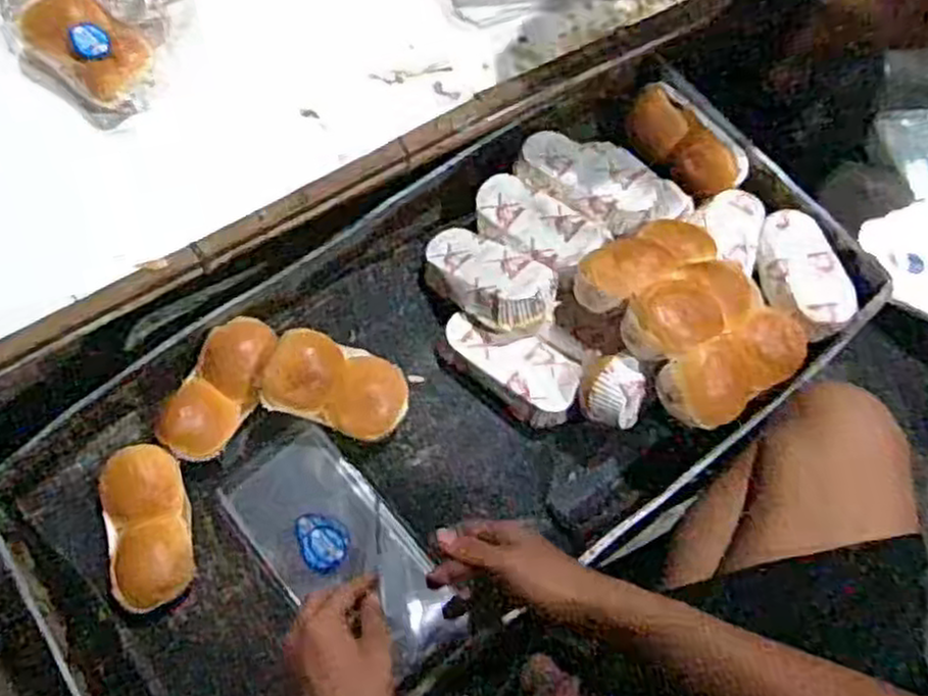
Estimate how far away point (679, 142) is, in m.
0.798
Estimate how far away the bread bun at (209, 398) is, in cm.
73.0
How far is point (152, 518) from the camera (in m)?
0.671
